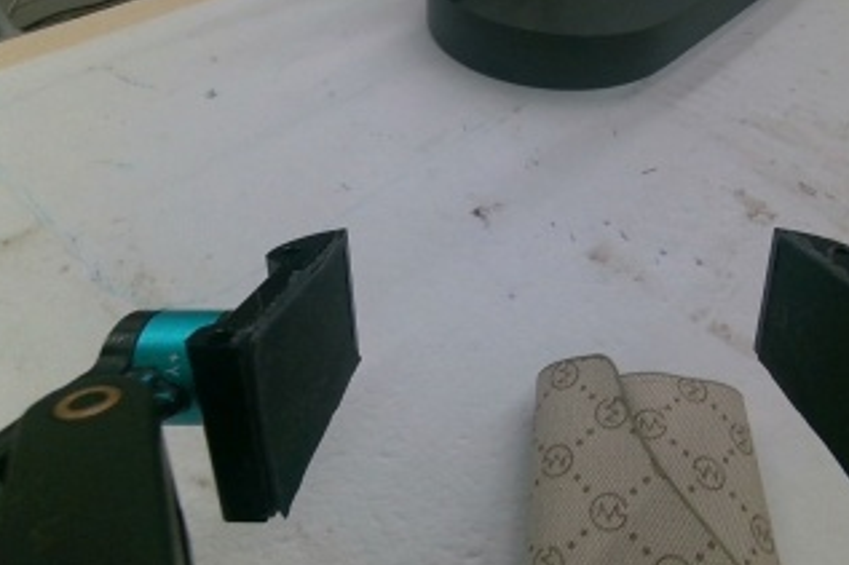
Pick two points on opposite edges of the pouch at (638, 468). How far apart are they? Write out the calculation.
Physical span: about 5.7 cm
Edges: (531, 468), (756, 468)
Span in pixels = 756 - 531 = 225 px
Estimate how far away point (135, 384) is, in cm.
6.6
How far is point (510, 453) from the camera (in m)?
0.170
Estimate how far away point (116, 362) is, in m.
0.076
